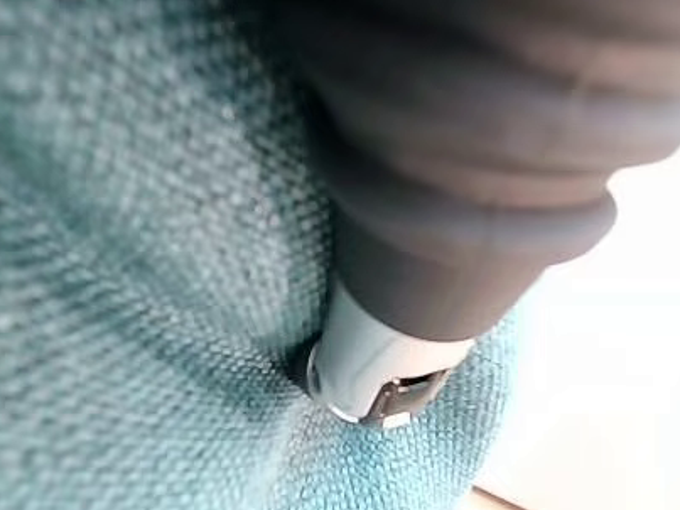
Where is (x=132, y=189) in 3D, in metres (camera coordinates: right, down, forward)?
(-0.025, -0.008, 0.060)

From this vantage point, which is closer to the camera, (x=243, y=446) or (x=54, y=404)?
(x=54, y=404)

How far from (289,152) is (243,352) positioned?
0.106 feet

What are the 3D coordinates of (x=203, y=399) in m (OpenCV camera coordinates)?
(-0.021, 0.022, 0.075)

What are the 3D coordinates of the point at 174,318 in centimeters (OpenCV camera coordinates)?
(-2.3, 0.9, 7.0)

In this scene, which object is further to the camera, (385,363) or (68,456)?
(385,363)

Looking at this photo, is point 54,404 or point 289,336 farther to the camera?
point 289,336

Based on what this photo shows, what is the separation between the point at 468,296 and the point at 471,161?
0.021 metres

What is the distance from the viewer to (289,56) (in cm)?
6.8

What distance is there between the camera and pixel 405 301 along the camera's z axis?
75 mm

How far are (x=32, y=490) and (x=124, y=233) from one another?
33mm

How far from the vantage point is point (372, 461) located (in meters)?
0.109

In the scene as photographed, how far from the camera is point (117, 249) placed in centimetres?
6.2

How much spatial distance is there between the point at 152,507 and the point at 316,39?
6.6cm

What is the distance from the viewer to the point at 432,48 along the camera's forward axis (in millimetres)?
56

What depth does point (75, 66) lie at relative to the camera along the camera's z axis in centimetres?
5.5

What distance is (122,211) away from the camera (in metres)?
0.060

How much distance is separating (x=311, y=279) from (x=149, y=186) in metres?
0.030

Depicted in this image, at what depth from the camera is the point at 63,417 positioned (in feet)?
0.198

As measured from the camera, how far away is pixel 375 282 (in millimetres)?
76

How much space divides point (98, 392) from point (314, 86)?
4.8 centimetres
